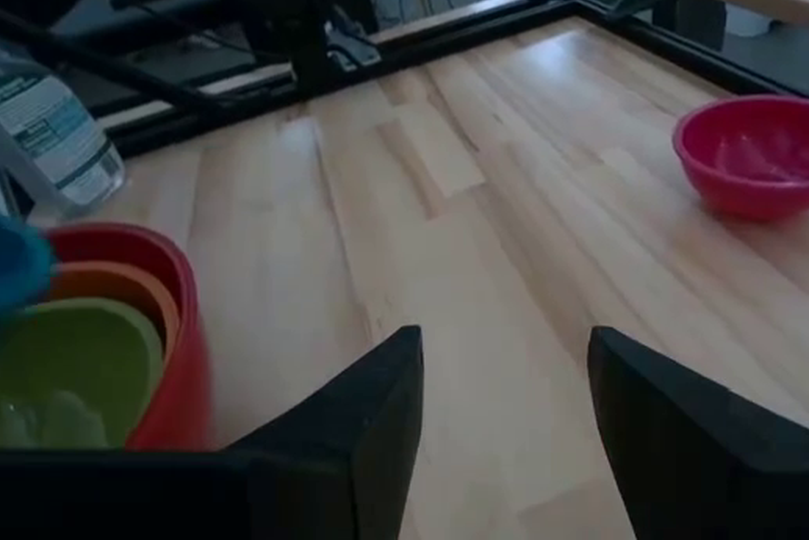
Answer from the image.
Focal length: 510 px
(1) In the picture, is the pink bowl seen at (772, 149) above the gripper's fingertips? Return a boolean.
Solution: True.
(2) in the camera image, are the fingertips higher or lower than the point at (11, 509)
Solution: Higher.
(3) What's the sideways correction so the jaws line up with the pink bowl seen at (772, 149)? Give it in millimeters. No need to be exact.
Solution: Right by 222 mm.
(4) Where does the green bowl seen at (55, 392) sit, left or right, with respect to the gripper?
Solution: Left.
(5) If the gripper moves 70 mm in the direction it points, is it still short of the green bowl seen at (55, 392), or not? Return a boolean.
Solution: True
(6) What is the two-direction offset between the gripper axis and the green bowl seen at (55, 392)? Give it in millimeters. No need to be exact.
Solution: Left by 228 mm; down by 108 mm.
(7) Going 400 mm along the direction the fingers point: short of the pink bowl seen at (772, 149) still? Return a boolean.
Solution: False
